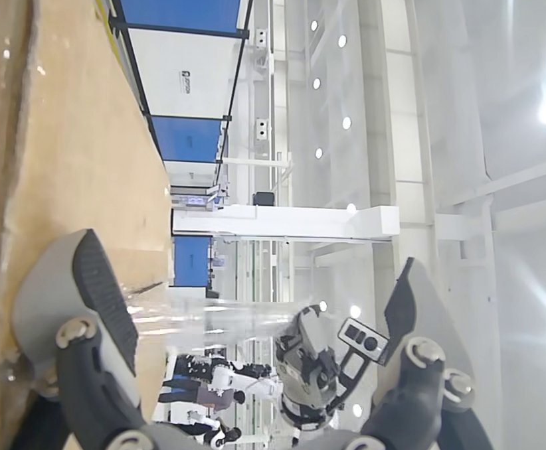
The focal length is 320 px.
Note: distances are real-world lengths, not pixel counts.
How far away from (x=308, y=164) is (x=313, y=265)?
2248 millimetres

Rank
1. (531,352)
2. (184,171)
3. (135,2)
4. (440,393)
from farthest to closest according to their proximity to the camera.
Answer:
(184,171)
(531,352)
(135,2)
(440,393)

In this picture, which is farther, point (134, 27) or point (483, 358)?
point (483, 358)

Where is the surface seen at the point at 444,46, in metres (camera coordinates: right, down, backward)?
(2.591, -2.715, -5.091)

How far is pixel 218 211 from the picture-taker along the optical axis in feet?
20.469

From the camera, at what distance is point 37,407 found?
0.071 m

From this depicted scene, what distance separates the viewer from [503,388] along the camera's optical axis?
4380 millimetres

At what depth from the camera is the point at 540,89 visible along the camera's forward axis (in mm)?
3895

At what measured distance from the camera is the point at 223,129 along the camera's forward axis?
13.668 feet

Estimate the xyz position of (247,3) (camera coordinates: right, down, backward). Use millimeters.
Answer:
(-203, -1730, -2540)

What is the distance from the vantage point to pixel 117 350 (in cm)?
7.9

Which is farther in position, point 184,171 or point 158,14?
point 184,171

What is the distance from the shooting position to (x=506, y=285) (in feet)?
14.617

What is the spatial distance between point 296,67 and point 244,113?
1.455 m

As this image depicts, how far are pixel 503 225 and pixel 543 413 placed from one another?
2441 mm

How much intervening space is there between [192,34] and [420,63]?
4241mm

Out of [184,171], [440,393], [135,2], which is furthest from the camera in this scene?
[184,171]

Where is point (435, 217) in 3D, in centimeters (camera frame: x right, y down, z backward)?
(261.7, -11.5, -536.8)

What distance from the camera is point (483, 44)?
4508mm

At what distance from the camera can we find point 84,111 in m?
0.111

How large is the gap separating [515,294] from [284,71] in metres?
5.590

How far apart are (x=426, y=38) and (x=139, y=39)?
468.8cm

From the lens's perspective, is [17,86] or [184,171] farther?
[184,171]
